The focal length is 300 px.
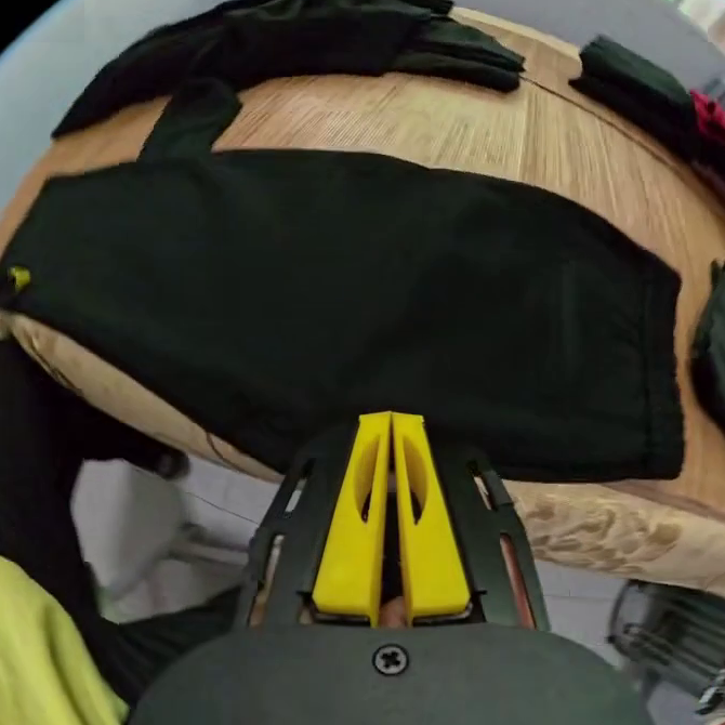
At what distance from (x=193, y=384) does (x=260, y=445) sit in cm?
8.9

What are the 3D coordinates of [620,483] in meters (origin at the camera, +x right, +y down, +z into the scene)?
(0.278, 0.116, 0.231)

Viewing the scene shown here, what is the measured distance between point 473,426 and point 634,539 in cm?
26.7

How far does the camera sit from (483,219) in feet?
1.015

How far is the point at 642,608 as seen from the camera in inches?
20.97

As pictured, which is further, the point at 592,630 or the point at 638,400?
the point at 592,630

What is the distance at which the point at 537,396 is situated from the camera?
24.6cm

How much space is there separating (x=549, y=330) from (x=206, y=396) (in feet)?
1.093

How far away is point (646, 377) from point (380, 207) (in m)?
0.358

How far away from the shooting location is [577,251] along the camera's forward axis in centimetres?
30.3

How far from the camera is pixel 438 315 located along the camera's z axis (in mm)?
273

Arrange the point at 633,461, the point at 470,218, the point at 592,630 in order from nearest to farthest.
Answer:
1. the point at 633,461
2. the point at 470,218
3. the point at 592,630

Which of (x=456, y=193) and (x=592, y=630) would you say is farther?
(x=592, y=630)

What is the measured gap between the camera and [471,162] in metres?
0.366

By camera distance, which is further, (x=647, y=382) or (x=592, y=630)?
(x=592, y=630)

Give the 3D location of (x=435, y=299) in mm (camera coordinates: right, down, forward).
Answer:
(67, -61, 278)

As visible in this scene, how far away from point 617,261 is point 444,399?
1.034 ft

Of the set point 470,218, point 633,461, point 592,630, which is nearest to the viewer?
point 633,461

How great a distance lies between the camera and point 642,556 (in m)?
0.221

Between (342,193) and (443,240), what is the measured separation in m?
0.128

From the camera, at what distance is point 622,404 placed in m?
0.242

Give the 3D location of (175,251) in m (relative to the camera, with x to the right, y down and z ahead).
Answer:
(-0.213, -0.135, 0.310)

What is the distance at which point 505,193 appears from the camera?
323 mm
